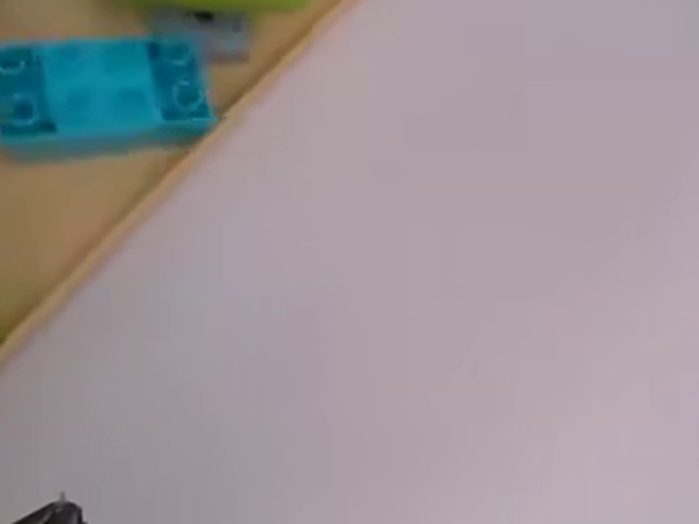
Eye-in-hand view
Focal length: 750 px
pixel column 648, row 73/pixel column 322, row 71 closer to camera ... Pixel column 322, row 71
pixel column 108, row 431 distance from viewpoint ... 235mm
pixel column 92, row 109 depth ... 242mm
